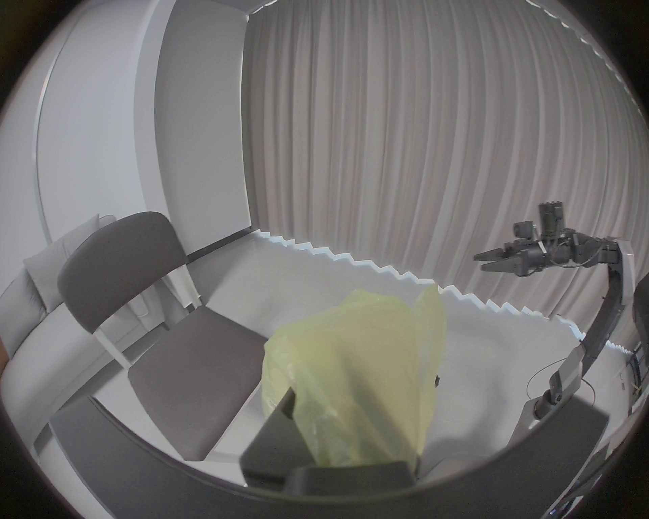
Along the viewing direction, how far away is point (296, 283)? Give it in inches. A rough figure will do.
54 inches
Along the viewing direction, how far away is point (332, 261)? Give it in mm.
1676 millimetres
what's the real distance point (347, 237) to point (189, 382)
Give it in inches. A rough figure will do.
60 inches
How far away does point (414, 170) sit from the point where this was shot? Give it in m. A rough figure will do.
1.08 metres
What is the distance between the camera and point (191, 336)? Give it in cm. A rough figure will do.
44 centimetres
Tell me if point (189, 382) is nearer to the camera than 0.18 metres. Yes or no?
no
